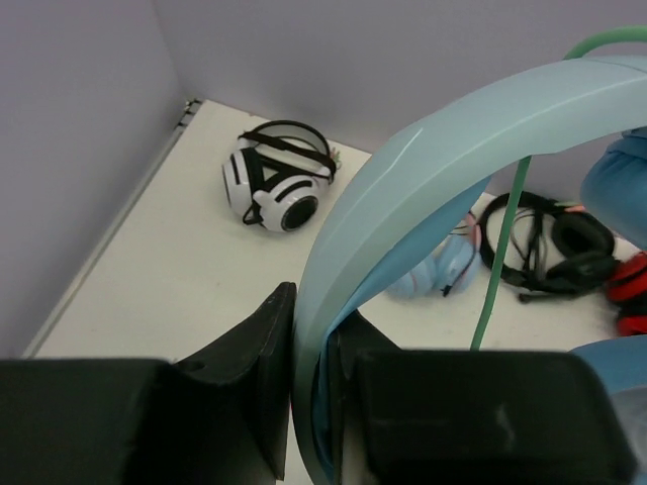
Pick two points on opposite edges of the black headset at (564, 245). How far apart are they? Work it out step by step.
True span ≈ 13.4 cm
Edges: (552, 297), (573, 212)
Span in the image = √((573 - 552)² + (297 - 212)²) = 88 px
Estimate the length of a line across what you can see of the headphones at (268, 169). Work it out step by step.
True span ≈ 13.5 cm
Edges: (235, 151), (320, 198)
Span in the image = √((320 - 235)² + (198 - 151)²) = 97 px
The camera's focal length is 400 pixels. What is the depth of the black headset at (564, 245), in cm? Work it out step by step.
Depth = focal length × true span / span in the image = 400 × 13.4 / 88 = 60.9 cm
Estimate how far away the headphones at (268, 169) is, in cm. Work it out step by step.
Depth = focal length × true span / span in the image = 400 × 13.5 / 97 = 55.7 cm
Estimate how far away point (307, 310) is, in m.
0.10
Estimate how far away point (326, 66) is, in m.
0.56
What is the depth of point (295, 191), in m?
0.54
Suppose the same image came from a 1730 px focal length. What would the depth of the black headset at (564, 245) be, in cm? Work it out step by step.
Depth = focal length × true span / span in the image = 1730 × 13.4 / 88 = 263.4 cm
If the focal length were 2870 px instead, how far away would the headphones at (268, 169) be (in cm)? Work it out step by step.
Depth = focal length × true span / span in the image = 2870 × 13.5 / 97 = 399.4 cm
